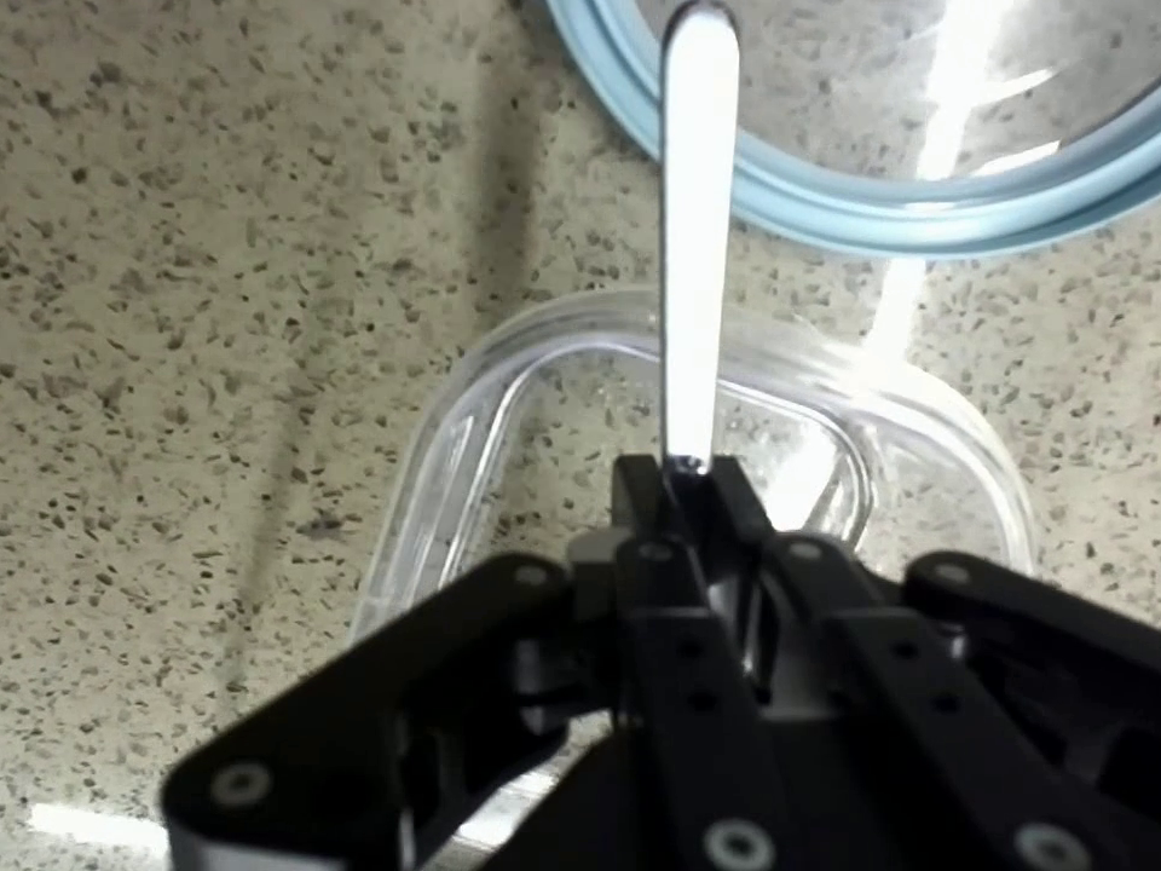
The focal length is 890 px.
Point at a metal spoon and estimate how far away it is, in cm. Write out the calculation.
Location: (700, 243)
Edges: (660, 234), (728, 235)
Size in pixels = √((728 − 660)² + (235 − 234)²) = 68 px
Actual size ≈ 1.1 cm
Depth = focal length × actual size / size in pixels = 890 × 1.1 / 68 = 14.4 cm
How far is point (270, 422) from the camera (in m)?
0.24
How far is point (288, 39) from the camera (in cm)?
21.1
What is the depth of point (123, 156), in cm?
22.0
